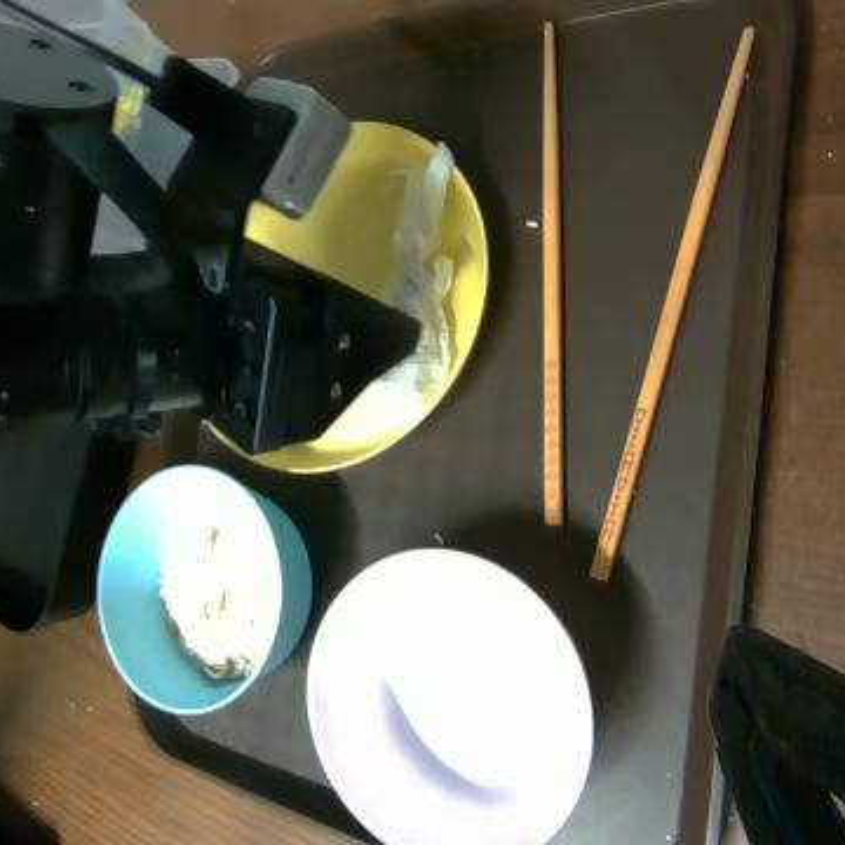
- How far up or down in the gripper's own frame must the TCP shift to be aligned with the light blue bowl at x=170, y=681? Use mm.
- The up/down offset of the light blue bowl at x=170, y=681 from the tool axis, in the tool frame, is 218 mm down.
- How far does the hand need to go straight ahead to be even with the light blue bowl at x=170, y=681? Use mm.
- Approximately 231 mm.
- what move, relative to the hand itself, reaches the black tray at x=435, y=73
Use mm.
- Travel 57 mm right, 70 mm up and 363 mm forward.
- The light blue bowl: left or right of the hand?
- Left, that's it.
